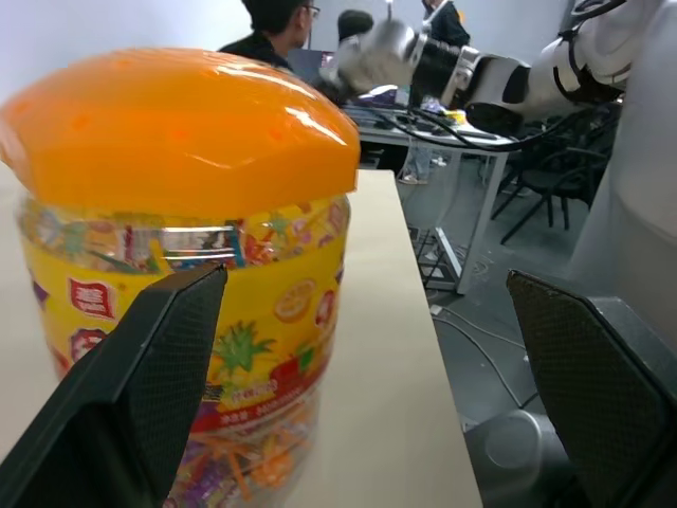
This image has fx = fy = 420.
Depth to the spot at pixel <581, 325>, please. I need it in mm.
Approximately 73 millimetres.
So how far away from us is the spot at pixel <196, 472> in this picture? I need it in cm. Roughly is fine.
Approximately 17 centimetres.
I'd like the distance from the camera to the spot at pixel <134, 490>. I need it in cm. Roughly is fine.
Approximately 6 centimetres.
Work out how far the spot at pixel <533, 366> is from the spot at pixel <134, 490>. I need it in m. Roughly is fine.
Approximately 0.08 metres.
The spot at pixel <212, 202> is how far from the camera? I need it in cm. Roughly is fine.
Approximately 11 centimetres.
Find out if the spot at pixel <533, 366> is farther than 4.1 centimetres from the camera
Yes.
